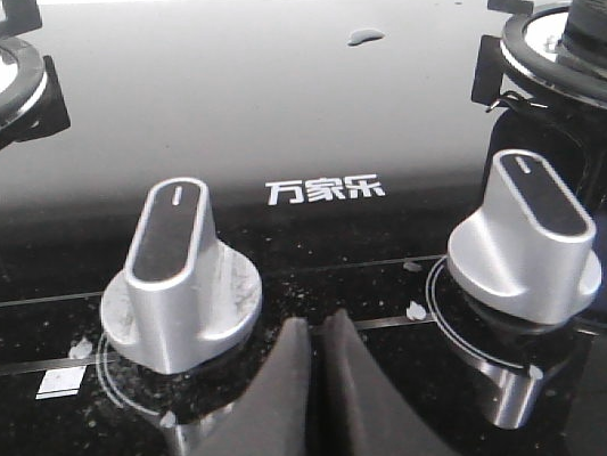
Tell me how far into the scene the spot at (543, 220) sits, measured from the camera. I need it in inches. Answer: around 5.7 inches
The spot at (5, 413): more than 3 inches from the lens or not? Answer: yes
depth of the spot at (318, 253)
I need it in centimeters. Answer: around 20.3 centimeters
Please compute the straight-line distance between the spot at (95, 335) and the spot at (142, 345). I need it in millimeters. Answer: around 38 millimeters
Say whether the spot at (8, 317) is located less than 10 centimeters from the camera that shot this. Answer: no
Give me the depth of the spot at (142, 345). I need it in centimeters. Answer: around 14.4 centimeters
